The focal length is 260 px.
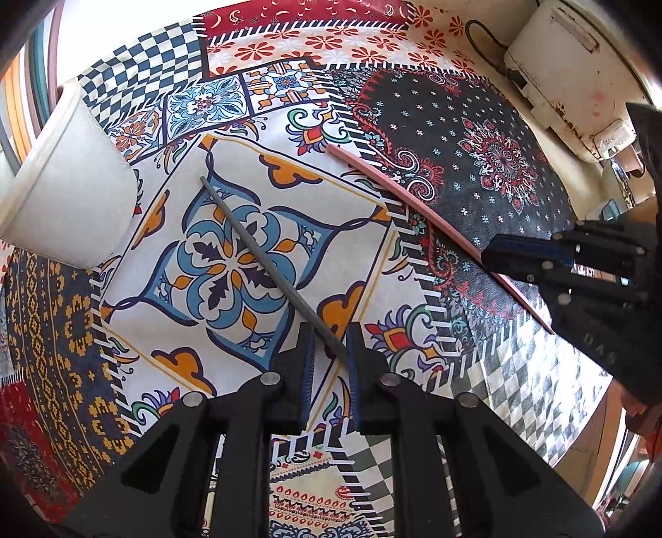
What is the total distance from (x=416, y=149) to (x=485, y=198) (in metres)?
0.067

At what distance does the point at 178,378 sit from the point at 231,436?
85 millimetres

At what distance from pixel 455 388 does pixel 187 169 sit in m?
0.221

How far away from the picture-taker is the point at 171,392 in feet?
0.356

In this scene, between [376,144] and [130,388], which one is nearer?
[130,388]

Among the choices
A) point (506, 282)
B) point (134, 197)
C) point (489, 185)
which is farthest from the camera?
point (489, 185)

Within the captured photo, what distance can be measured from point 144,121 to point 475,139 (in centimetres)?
28.9

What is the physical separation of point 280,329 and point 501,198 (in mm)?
194

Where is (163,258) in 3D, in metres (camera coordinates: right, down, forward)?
(-0.097, -0.005, 0.124)

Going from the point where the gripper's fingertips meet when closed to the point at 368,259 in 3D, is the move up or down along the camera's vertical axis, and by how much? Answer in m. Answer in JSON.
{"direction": "up", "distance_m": 0.039}

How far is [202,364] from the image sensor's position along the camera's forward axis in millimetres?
116

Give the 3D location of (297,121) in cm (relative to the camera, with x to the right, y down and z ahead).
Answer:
(-2.4, -10.2, 15.7)

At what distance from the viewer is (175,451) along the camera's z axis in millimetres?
43

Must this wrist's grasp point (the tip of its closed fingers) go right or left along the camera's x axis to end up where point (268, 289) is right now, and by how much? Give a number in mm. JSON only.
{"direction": "left", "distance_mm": 33}

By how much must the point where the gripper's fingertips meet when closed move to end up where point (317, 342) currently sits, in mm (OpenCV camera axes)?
(-7, 4, -3)

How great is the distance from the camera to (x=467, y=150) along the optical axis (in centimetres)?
17.5

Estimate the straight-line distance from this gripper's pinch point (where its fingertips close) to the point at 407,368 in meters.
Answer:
0.049

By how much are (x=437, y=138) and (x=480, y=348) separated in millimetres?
161

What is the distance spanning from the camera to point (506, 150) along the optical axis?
18.9cm

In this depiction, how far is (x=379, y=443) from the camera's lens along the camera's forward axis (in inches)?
4.69

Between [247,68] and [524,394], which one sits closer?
[524,394]

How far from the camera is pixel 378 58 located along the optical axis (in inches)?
7.56

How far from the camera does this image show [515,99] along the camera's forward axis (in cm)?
22.8

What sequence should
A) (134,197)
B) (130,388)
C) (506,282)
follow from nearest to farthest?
(130,388)
(134,197)
(506,282)

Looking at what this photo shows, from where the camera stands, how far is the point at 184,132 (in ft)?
0.467

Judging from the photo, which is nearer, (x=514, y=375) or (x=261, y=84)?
(x=514, y=375)

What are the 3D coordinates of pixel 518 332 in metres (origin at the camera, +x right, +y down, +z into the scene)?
(0.138, 0.048, 0.147)
